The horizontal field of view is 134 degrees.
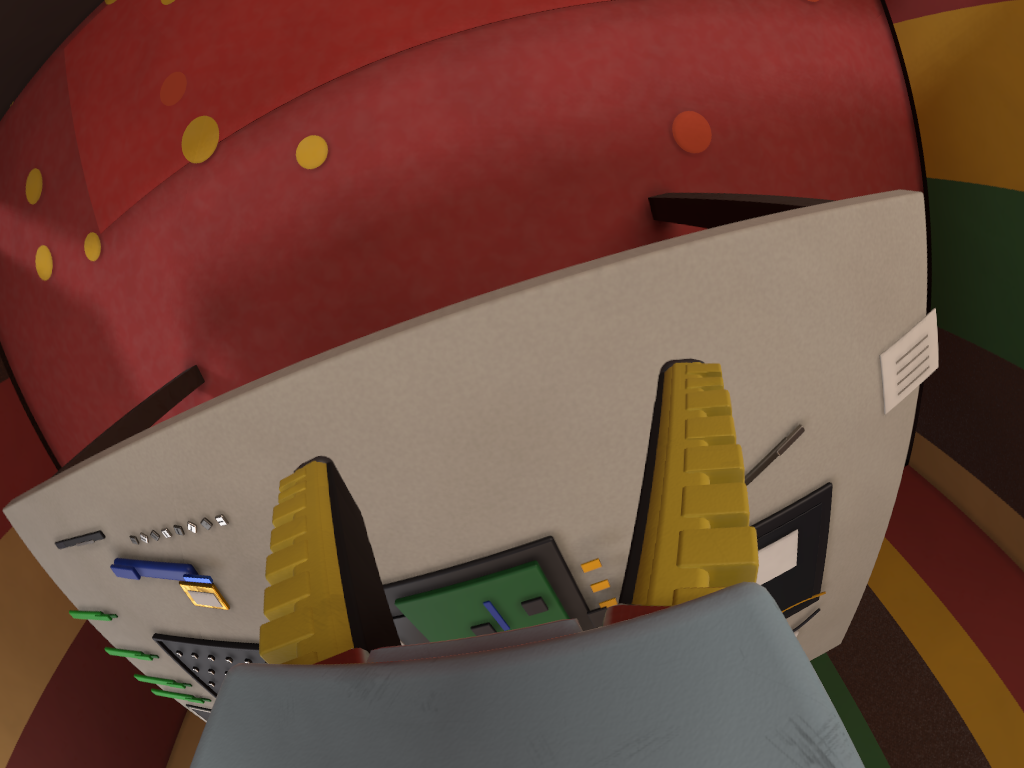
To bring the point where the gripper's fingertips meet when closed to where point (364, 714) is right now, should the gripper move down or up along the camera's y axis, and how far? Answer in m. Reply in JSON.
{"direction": "down", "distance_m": 0.018}

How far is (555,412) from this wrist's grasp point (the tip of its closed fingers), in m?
0.23

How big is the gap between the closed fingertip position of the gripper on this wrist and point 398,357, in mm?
223

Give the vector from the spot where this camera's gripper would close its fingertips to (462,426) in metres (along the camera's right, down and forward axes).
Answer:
(-0.037, 0.015, 0.229)

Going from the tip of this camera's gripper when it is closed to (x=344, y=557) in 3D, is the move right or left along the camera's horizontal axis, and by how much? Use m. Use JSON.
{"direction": "left", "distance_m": 0.033}

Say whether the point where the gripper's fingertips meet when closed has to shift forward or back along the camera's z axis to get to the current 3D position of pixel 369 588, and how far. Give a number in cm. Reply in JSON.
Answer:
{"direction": "back", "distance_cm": 4.6}

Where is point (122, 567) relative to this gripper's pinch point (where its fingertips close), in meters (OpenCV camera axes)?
(-0.546, 0.238, 0.269)

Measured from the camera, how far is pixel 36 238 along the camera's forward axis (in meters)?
0.83

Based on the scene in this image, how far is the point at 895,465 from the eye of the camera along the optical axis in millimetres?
441

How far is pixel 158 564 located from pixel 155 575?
0.03 meters

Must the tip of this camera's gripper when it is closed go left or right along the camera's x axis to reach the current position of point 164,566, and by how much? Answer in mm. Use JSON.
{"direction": "left", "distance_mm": 454}

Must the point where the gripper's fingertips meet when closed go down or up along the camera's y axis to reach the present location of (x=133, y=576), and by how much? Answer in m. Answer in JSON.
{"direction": "down", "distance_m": 0.249}

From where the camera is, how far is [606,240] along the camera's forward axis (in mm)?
1026

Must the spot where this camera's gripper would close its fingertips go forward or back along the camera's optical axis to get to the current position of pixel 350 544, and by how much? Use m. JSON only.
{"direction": "back", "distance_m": 0.040}

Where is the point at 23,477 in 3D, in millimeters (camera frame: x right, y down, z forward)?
(-1977, 378, 942)

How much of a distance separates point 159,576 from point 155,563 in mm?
20

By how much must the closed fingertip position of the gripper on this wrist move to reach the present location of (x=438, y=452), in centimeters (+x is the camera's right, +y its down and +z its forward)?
(-6.0, 3.9, 23.8)

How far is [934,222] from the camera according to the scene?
94.3 centimetres

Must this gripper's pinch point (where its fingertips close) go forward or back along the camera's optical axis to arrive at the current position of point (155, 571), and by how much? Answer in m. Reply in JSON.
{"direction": "forward", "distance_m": 0.277}

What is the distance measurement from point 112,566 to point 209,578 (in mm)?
207
